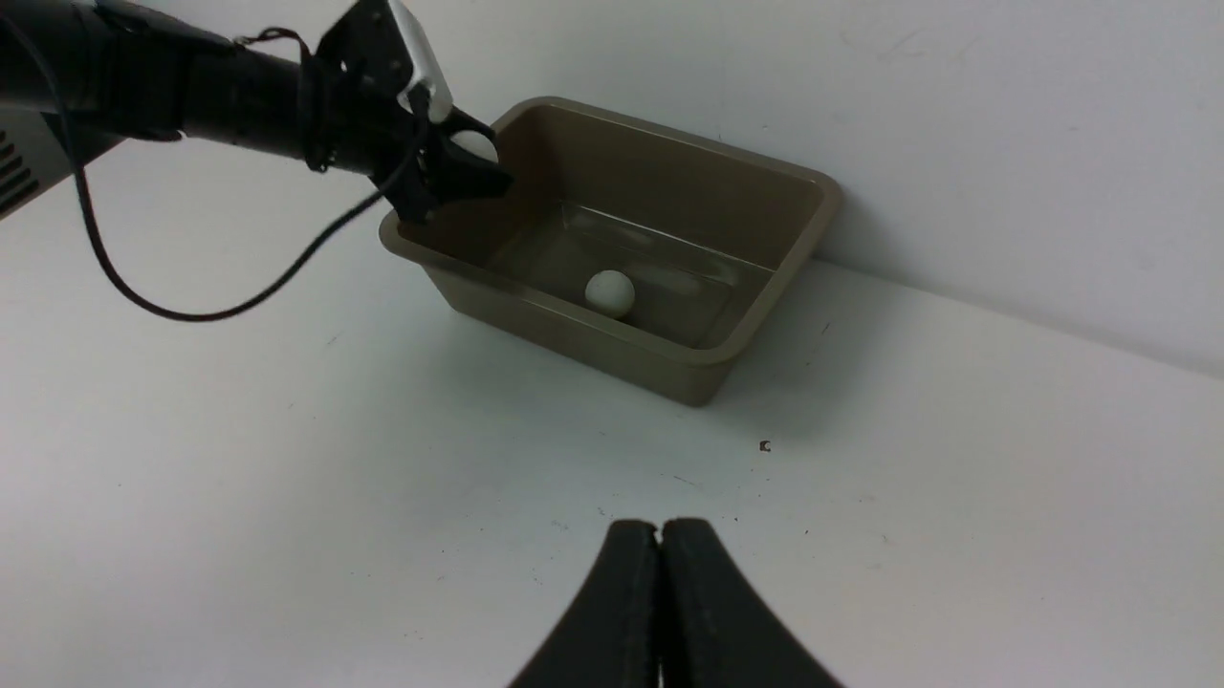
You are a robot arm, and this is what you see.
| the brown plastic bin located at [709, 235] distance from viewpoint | 77 cm. |
